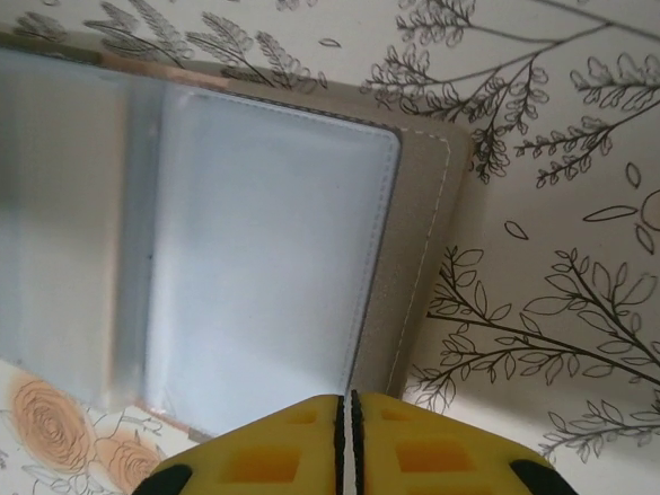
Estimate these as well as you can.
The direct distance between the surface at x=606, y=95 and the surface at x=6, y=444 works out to twenty-three centimetres.
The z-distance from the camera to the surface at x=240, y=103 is ten centimetres.
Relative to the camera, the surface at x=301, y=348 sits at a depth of eleven centimetres.
